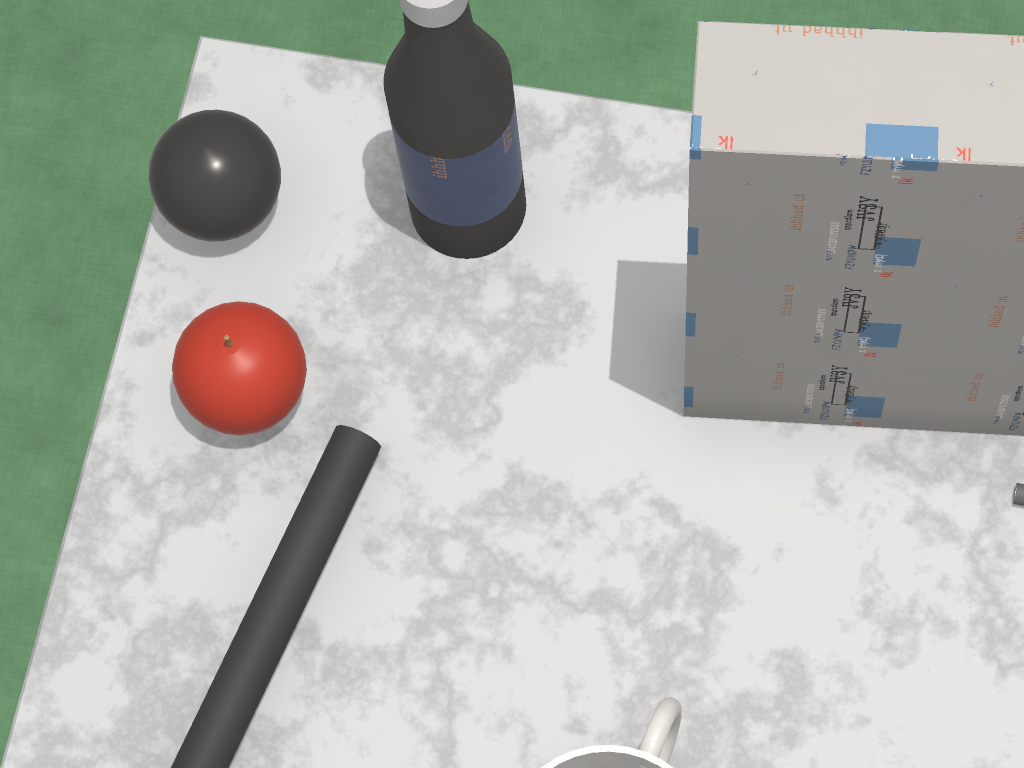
depth of the ball at <214, 175>
Use centimeters. Answer in JSON.
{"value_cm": 127.4}
Estimate the distance from the camera to the bottle at <455, 130>. Use centimeters. Answer in JSON.
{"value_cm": 118.8}
What's the camera depth reading for point <926, 154>? Use centimeters. Answer in JSON.
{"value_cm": 99.8}
Depth estimate for point <466, 124>, please. Use centimeters. Answer in JSON.
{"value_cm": 118.6}
